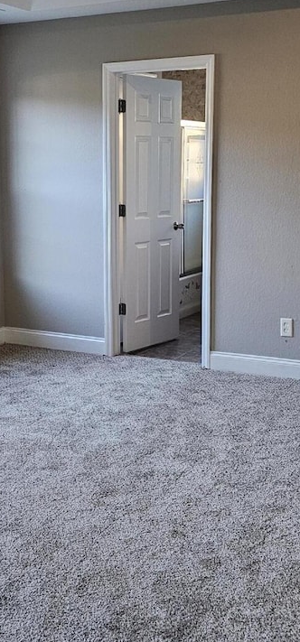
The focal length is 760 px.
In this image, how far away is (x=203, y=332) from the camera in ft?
17.0

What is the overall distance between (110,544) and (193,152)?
15.0 feet

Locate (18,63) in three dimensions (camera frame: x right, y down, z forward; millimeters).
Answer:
(-970, -1903, 5477)

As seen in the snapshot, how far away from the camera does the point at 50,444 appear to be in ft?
12.5

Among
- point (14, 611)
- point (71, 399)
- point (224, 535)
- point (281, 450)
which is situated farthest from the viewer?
point (71, 399)

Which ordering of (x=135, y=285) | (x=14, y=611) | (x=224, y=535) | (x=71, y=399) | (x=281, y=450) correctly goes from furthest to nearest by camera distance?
(x=135, y=285)
(x=71, y=399)
(x=281, y=450)
(x=224, y=535)
(x=14, y=611)

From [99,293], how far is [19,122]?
4.67 feet

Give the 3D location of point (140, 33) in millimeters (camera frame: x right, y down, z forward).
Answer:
(-63, -1936, 5026)

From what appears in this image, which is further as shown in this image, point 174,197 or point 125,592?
point 174,197

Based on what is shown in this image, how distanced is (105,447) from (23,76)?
9.96 ft

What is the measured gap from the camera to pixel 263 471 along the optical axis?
3497 mm

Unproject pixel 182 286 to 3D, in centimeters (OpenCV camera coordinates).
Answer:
(28, -30, 667)

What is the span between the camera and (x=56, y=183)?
18.1ft

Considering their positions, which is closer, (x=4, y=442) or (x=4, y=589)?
(x=4, y=589)

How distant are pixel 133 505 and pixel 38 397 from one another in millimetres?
1551

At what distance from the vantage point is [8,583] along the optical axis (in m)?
2.56

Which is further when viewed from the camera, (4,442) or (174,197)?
(174,197)

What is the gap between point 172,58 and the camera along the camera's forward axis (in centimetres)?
495

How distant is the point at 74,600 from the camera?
2.47 meters

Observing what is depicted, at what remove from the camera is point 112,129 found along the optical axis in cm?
523

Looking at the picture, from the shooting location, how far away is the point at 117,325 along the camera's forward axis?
218 inches

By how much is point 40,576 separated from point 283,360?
107 inches

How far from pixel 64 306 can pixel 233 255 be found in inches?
55.5
